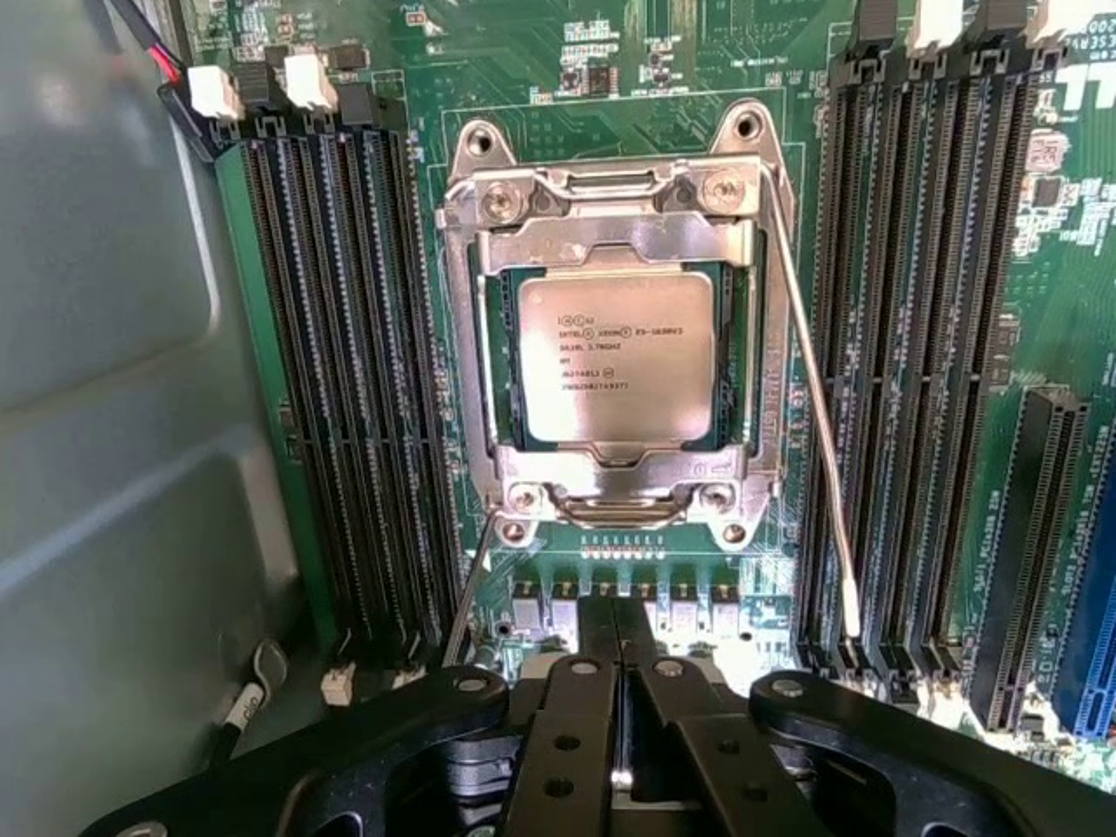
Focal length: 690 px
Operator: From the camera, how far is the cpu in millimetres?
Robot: 155 millimetres
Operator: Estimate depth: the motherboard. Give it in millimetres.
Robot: 143 millimetres
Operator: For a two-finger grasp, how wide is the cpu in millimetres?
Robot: 44 millimetres
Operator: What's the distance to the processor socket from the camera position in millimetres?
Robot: 147 millimetres
